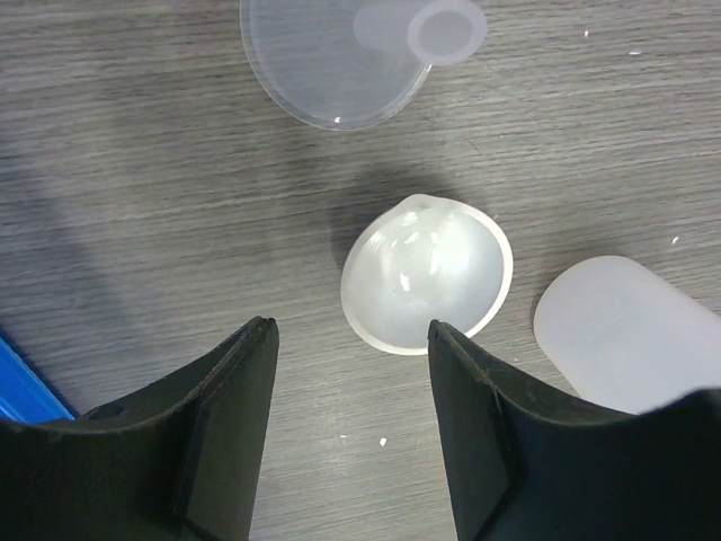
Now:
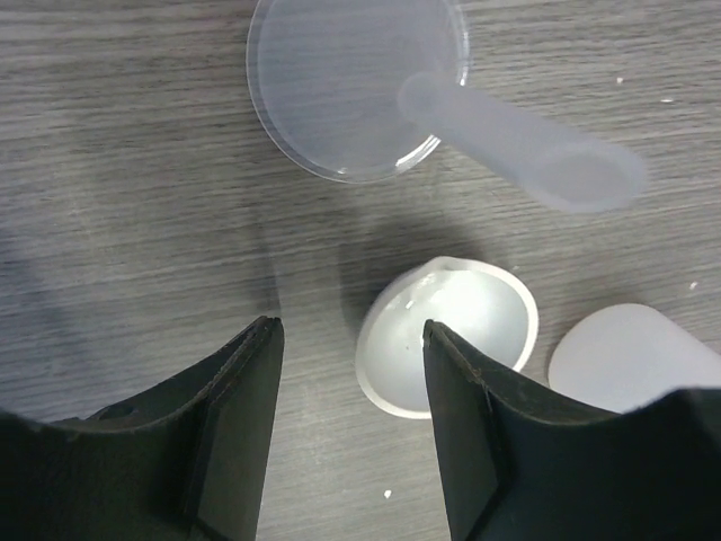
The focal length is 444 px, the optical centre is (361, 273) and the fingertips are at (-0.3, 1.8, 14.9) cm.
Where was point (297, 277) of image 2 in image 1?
[291, 220]
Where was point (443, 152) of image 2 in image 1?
[421, 102]
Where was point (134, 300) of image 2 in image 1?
[146, 238]
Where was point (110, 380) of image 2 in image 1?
[126, 314]
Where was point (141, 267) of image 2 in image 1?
[152, 207]
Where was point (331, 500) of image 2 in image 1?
[329, 445]
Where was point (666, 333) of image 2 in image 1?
[650, 286]
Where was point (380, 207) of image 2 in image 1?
[364, 155]
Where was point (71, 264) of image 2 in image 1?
[91, 203]
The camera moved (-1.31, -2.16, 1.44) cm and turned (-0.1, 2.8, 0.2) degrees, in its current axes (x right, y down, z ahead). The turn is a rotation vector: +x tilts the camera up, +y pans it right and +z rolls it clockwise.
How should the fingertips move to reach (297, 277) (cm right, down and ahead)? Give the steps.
In image 1: (291, 220)
Lens distortion: small
With the camera's turn undone = (291, 220) rotated by (0.1, -2.8, -0.2) degrees = (268, 219)
Shift in y = 219 - 277 = -58 px
Pixels from centre = 219 - 273 = -54 px
Depth = (focal length * move down - pixels from centre * move ahead) / shift = (444 * (-2.16) - (-54) * 1.44) / (-58) = (-959.04 - (-77.76)) / (-58) = -881.28 / (-58) = 15.2 cm
Right of the camera = (x - centre x) * depth / focal length = (297 - 361) * 15.2 / 444 = -2.2 cm
Down from the camera = (y - centre y) * depth / focal length = (277 - 273) * 15.2 / 444 = 0.1 cm
Offset = (right, down, depth) - fingertips = (-2.2, 0.1, 15.2) - (-0.3, 1.8, 14.9) = (-1.9, -1.7, 0.3) cm
Between the fingers? maybe
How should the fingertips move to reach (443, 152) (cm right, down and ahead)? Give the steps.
In image 1: (421, 102)
Lens distortion: small
With the camera's turn undone = (421, 102) rotated by (0.1, -2.8, -0.2) degrees = (398, 102)
Shift in y = 102 - 152 = -50 px
Pixels from centre = 102 - 273 = -171 px
Depth = (focal length * move down - pixels from centre * move ahead) / shift = (444 * (-2.16) - (-171) * 1.44) / (-50) = (-959.04 - (-246.24)) / (-50) = -712.8 / (-50) = 14.3 cm
Right of the camera = (x - centre x) * depth / focal length = (443 - 361) * 14.3 / 444 = 2.6 cm
Down from the camera = (y - centre y) * depth / focal length = (152 - 273) * 14.3 / 444 = -3.9 cm
Offset = (right, down, depth) - fingertips = (2.6, -3.9, 14.3) - (-0.3, 1.8, 14.9) = (2.9, -5.7, -0.6) cm
Between the fingers? no
